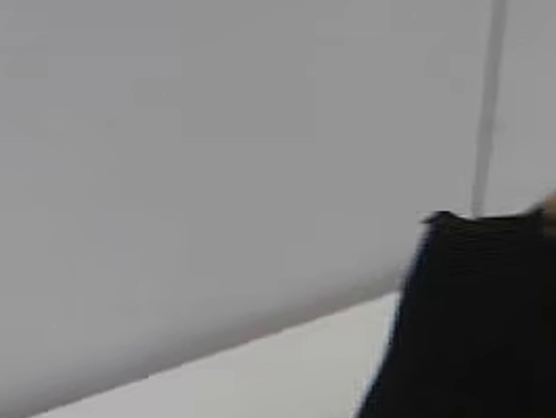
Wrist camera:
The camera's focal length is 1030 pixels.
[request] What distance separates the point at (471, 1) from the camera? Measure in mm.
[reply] 608 mm.
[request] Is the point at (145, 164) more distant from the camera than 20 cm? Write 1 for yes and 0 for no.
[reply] 1
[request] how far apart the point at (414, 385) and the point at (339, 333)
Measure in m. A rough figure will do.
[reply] 0.25 m.
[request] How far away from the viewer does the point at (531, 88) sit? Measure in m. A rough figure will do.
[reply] 0.65 m.
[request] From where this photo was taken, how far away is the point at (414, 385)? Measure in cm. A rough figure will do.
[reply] 31 cm.
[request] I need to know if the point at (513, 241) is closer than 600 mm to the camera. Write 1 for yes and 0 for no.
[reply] 1
